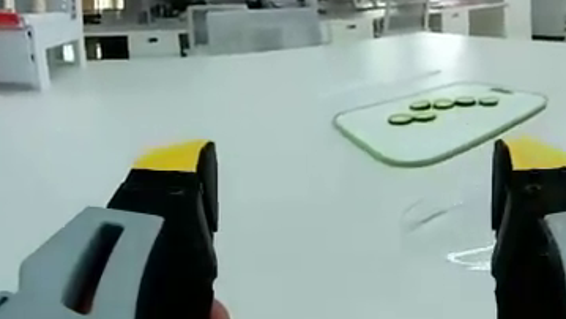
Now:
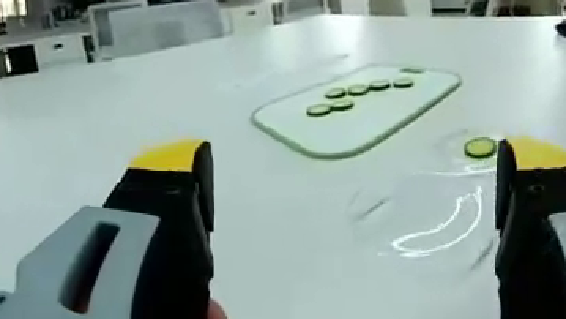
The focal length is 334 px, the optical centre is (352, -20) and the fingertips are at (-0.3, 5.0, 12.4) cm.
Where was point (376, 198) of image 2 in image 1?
[434, 208]
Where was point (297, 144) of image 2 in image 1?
[373, 150]
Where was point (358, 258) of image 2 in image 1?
[407, 265]
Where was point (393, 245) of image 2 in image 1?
[449, 258]
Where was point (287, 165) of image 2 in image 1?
[361, 168]
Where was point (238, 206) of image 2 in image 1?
[301, 204]
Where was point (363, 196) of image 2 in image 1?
[421, 206]
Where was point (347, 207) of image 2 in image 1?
[402, 215]
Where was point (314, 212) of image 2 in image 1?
[374, 215]
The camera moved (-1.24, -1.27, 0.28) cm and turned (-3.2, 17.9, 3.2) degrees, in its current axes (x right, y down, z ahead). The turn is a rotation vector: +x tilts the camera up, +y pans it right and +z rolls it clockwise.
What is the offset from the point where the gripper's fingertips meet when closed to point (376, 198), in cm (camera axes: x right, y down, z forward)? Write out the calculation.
Match in image 1: (434, 208)
Lens distortion: too large to triangulate
Depth ≈ 24.0 cm
Right of the camera ≈ 2.0 cm
Down from the camera ≈ 18.5 cm
From the fingertips = (right, down, depth) - fingertips = (2.0, 18.5, 24.0) - (-0.3, 5.0, 12.4) = (2.3, 13.5, 11.6) cm
Would closing now pinch that exact spot? no
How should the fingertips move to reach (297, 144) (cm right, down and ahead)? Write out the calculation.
Match in image 1: (373, 150)
Lens distortion: too large to triangulate
Depth ≈ 34.0 cm
Right of the camera ≈ -6.2 cm
Down from the camera ≈ 18.4 cm
From the fingertips = (right, down, depth) - fingertips = (-6.2, 18.4, 34.0) - (-0.3, 5.0, 12.4) = (-5.9, 13.4, 21.6) cm
Would closing now pinch that exact spot? no
